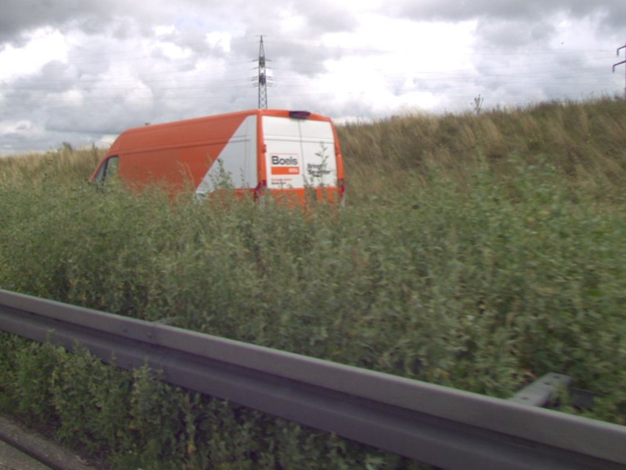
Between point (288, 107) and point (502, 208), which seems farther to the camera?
point (288, 107)

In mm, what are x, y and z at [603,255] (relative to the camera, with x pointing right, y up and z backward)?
(1195, -76, -2656)

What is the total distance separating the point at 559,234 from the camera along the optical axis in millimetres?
3034

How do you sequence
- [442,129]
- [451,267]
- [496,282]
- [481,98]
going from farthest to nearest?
[481,98] → [442,129] → [451,267] → [496,282]

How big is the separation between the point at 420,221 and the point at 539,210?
0.73m

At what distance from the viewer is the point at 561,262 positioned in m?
2.70

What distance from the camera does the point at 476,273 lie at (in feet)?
8.02

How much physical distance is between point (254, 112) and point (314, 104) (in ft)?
3.51

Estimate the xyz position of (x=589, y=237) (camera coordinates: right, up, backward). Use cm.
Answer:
(125, 0, -292)

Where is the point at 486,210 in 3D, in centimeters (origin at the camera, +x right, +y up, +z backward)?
(88, 13, -322)

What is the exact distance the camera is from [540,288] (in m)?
2.74

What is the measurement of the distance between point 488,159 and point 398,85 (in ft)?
10.5

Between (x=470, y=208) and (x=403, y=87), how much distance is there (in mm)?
3415

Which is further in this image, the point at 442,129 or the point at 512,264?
the point at 442,129

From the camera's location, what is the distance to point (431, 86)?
6.83m

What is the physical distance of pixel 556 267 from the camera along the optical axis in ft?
10.1

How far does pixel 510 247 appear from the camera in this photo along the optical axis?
2800mm

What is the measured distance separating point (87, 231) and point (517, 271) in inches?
164

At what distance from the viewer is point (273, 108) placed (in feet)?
27.2

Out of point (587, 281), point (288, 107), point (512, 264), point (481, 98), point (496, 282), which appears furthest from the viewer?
point (481, 98)

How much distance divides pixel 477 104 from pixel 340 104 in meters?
23.1

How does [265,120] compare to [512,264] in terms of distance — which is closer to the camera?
[512,264]

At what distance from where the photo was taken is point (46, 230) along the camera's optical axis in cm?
633
